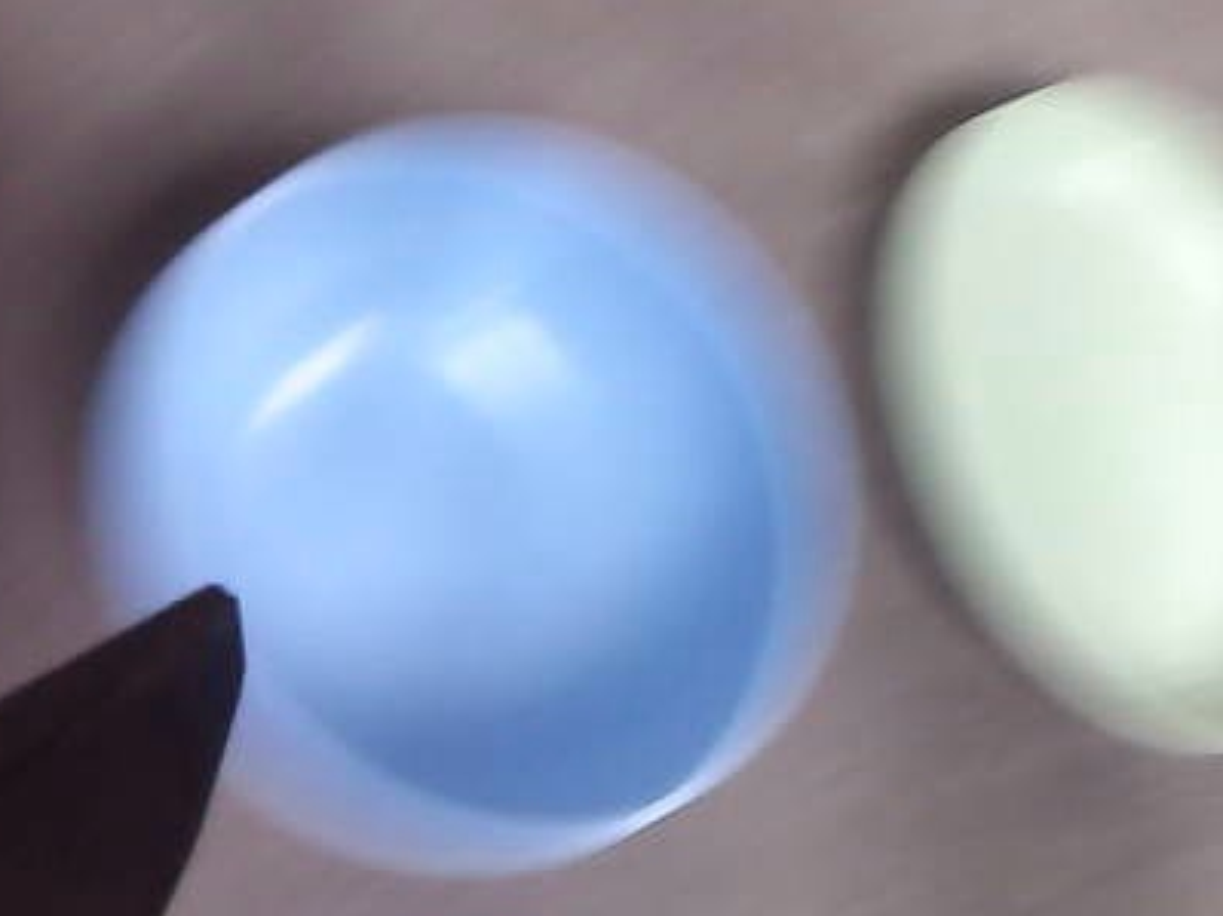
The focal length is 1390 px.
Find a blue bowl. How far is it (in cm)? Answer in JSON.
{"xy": [488, 418], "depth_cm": 31.7}
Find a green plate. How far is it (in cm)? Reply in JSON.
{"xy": [1138, 381], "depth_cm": 43.1}
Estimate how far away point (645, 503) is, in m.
0.318
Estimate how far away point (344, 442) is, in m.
0.299
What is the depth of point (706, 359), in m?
0.318
